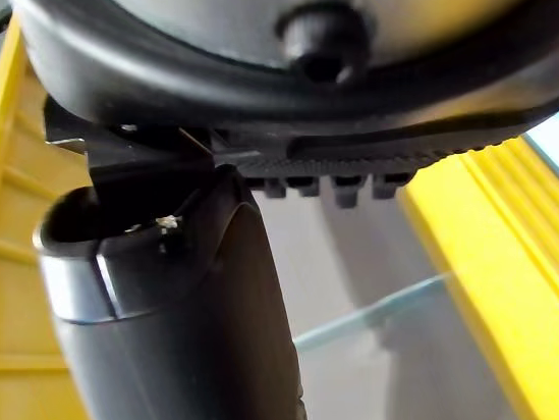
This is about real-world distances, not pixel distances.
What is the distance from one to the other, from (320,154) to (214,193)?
0.090ft

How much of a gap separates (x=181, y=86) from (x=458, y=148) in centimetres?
6.0

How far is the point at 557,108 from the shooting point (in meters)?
0.062

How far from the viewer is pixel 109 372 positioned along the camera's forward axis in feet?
0.181

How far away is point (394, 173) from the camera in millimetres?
86

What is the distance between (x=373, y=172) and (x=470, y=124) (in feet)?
0.083

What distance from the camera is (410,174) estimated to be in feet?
0.291

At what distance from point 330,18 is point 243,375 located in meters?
0.067

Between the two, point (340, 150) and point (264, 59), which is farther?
point (340, 150)

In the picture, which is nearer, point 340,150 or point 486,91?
point 486,91

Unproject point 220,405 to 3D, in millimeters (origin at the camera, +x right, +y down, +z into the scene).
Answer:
(-12, 39, 61)

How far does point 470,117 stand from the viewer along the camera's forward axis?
6.2 cm

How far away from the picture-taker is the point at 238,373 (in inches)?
2.48

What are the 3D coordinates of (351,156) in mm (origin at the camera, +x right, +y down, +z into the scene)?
(18, -13, 75)

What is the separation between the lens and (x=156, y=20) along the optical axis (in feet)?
0.161

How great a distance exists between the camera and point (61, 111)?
66 mm

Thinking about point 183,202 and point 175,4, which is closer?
point 175,4

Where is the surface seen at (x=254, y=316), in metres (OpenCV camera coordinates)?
(-0.006, 0.025, 0.070)

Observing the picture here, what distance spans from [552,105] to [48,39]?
0.094 metres

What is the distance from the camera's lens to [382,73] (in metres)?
0.052
